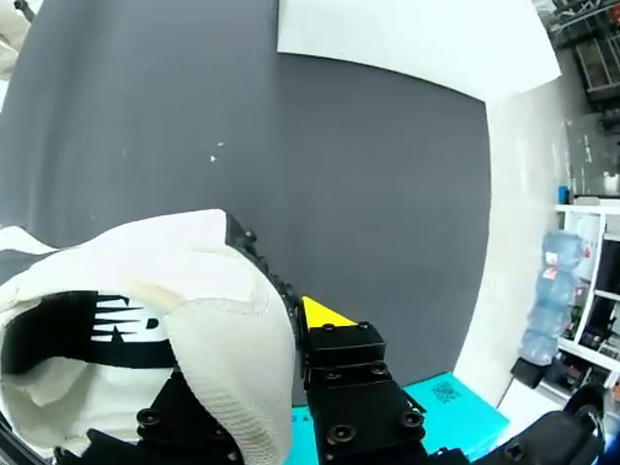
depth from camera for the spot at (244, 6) about 0.20 m
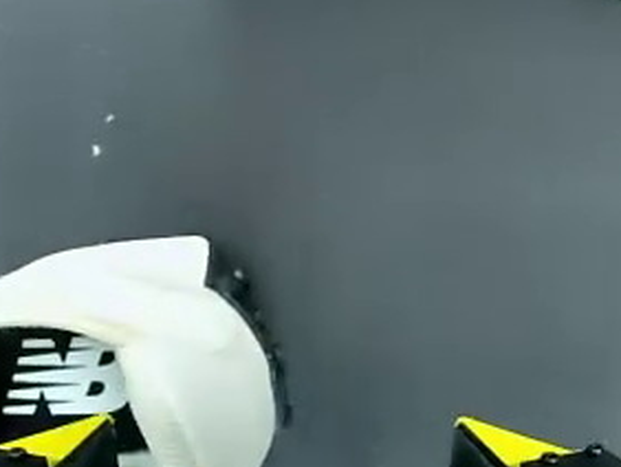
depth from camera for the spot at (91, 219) about 0.18 m
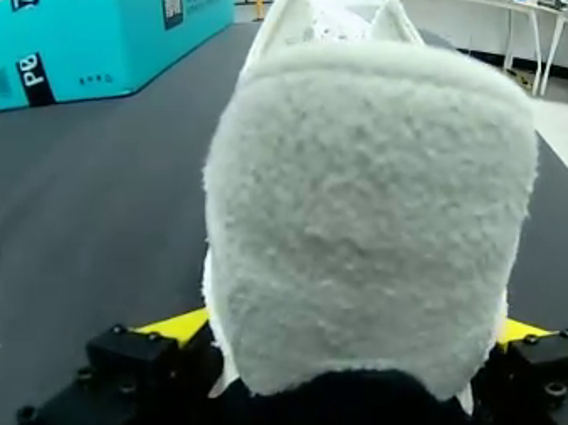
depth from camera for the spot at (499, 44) about 2.57 m
